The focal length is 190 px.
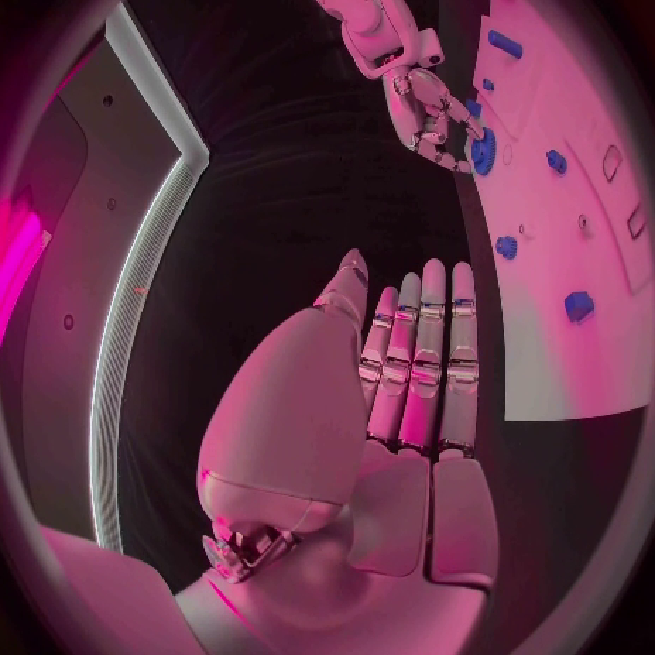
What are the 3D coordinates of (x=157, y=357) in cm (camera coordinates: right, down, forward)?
(-94.9, 13.8, 81.9)

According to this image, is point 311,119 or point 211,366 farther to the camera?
point 311,119

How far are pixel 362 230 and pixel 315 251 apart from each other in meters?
0.19

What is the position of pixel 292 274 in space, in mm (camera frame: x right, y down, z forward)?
(-131, -161, 712)

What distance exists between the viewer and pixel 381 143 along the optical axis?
2.503ft

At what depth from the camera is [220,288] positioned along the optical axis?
31.22 inches

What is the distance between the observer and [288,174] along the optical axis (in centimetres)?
86.7

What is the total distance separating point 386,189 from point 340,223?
0.23m

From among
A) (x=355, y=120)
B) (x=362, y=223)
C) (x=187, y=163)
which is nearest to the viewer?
(x=362, y=223)

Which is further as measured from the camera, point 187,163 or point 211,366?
point 187,163

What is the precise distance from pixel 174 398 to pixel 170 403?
4.5 cm

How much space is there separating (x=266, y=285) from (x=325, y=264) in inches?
9.60

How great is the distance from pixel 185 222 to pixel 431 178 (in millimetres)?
1473

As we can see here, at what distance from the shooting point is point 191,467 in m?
0.65

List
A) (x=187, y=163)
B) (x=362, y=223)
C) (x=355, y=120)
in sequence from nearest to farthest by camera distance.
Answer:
(x=362, y=223), (x=355, y=120), (x=187, y=163)

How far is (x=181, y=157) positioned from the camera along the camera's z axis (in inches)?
37.82

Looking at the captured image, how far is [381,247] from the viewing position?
648mm

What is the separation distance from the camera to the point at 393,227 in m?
0.66

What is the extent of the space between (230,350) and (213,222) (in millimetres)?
664

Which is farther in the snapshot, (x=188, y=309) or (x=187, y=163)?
(x=187, y=163)

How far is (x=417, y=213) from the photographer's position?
0.64 meters

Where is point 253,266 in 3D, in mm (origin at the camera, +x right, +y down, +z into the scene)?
(-317, -210, 772)

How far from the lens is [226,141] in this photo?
110.3 cm
